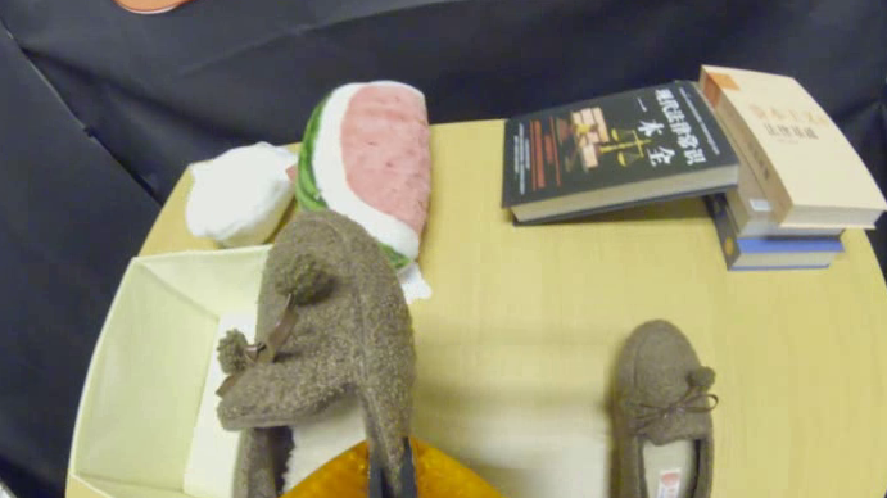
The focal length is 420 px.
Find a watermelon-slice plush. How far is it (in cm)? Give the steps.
Location: (366, 145)
Endpoints: (300, 159), (428, 180)
Size in the image = sqrt((428 - 300)^2 + (180 - 159)^2) = 130 px
Real size ≈ 14.4 cm
Distance = focal length * real size / size in the image = 420 * 14.4 / 130 = 46.5 cm
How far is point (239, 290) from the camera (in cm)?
40.3
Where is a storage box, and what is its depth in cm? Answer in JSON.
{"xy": [155, 453], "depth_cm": 35.1}
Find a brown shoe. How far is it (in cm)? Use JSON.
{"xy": [663, 402], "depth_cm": 26.3}
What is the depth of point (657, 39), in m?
0.500
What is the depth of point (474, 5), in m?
0.523
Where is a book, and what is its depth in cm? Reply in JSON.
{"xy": [629, 148], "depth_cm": 39.2}
